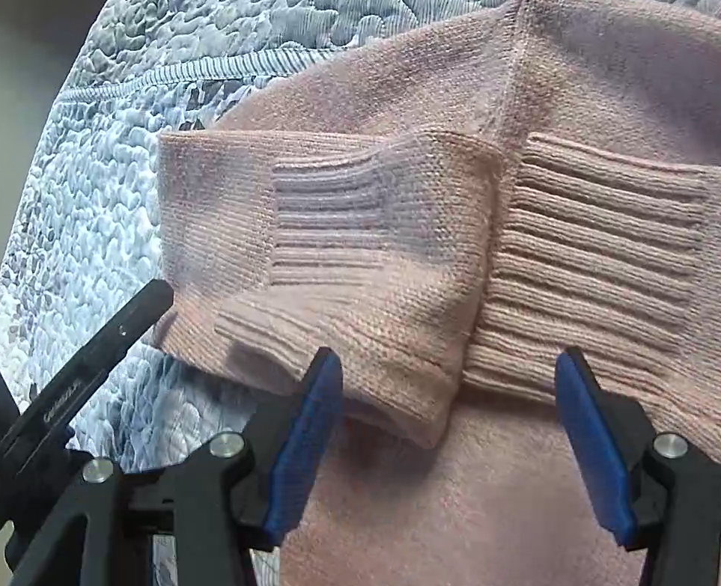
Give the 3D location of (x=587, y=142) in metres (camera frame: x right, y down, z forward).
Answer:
(0.084, -0.056, 0.150)

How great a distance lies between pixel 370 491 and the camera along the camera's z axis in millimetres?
179

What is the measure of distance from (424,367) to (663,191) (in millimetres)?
103

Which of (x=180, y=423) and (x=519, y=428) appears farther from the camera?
(x=180, y=423)

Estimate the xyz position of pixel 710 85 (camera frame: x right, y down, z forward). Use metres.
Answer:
(0.122, -0.073, 0.115)

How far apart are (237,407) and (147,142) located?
9.07 inches

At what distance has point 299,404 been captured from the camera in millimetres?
102

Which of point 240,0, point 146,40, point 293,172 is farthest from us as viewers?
point 146,40

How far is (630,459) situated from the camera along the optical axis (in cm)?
7.0

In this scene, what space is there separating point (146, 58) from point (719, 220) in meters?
0.462

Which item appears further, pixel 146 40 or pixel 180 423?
pixel 146 40

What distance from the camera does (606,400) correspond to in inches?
3.46

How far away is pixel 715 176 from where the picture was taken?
0.394 feet

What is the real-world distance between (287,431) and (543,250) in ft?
0.340

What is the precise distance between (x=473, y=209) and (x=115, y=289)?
30.2cm

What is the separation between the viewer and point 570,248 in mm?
144

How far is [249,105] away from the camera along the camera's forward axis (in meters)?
0.245

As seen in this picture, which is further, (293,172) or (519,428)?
(293,172)

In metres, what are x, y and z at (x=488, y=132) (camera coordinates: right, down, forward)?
(0.048, -0.062, 0.165)

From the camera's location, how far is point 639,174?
0.134 m

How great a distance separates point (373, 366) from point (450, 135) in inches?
3.25

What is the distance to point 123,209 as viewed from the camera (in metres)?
0.344

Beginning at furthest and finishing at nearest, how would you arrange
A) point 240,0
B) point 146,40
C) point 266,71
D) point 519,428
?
point 146,40 → point 240,0 → point 266,71 → point 519,428
